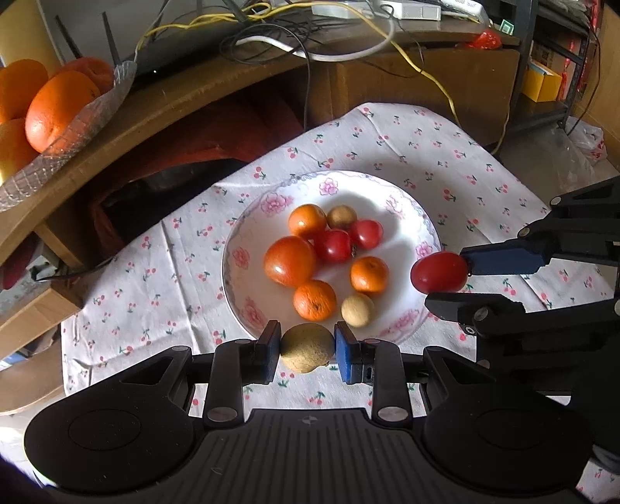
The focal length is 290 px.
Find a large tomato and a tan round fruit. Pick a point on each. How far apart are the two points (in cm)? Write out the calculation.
Large tomato: at (290, 260), depth: about 22.3 cm
Tan round fruit: at (307, 348), depth: about 14.3 cm
Gap in the image plane: about 4.7 cm
Depth gap = 22.3 - 14.3 = 8.0 cm
Distance = sqrt(gap in the image plane^2 + depth gap^2) = sqrt(4.7^2 + 8.0^2) = 9.3 cm
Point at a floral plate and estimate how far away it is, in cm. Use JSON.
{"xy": [248, 248], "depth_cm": 26.1}
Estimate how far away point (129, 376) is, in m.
0.071
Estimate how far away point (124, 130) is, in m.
0.212
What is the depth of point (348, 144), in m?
0.329
